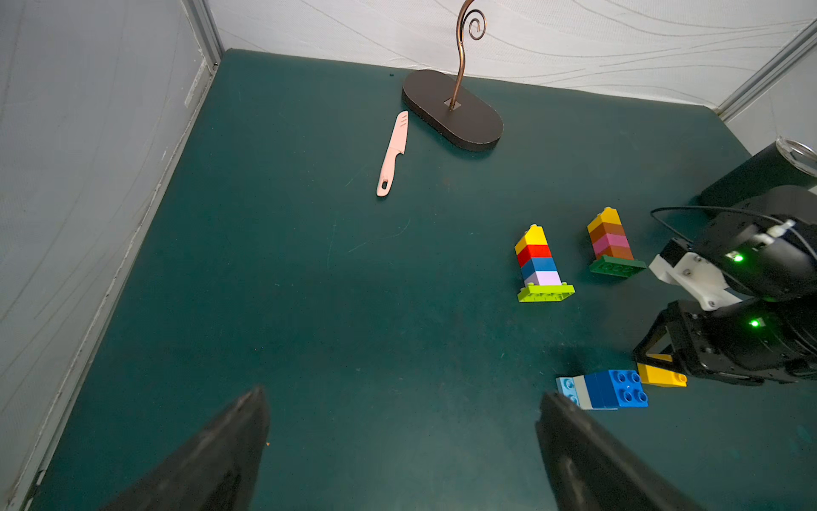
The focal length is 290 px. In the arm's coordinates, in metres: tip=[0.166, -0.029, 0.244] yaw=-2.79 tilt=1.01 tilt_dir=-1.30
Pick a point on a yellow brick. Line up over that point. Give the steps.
Yellow brick: at (534, 235)
Where the gripper would land: (374, 422)
Offset right in the picture ~ 0.212 m
Offset up in the picture ~ 0.214 m
Picture right, in the arm's axes = (cos(yaw), sin(yaw)) = (cos(-2.79), sin(-2.79)) = (-0.939, -0.344)
Picture up, in the arm's axes = (-sin(yaw), cos(yaw)) = (0.344, -0.939)
Move = offset right * picture right + offset up * picture up = 0.212 * (-0.939, -0.344) + 0.214 * (0.344, -0.939) = (-0.125, -0.274) m
Goal = tip + move = (0.166, -0.029) + (-0.125, -0.274) = (0.041, -0.303) m
Distance to move = sqrt((-0.125)**2 + (-0.274)**2) = 0.301 m
Lined up before moving (within 0.02 m)? 0.301 >= 0.02, so no
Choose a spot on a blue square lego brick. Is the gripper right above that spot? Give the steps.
Blue square lego brick: at (619, 384)
Where the gripper would land: (374, 422)
Offset right in the picture ~ 0.245 m
Offset up in the picture ~ 0.031 m
Picture right, in the arm's axes = (cos(yaw), sin(yaw)) = (cos(-2.79), sin(-2.79)) = (-0.939, -0.344)
Picture up, in the arm's axes = (-sin(yaw), cos(yaw)) = (0.344, -0.939)
Move = offset right * picture right + offset up * picture up = 0.245 * (-0.939, -0.344) + 0.031 * (0.344, -0.939) = (-0.219, -0.113) m
Goal = tip + move = (0.166, -0.029) + (-0.219, -0.113) = (-0.053, -0.142) m
Distance to move = sqrt((-0.219)**2 + (-0.113)**2) = 0.246 m
Lined up (within 0.02 m)? 0.246 >= 0.02, so no
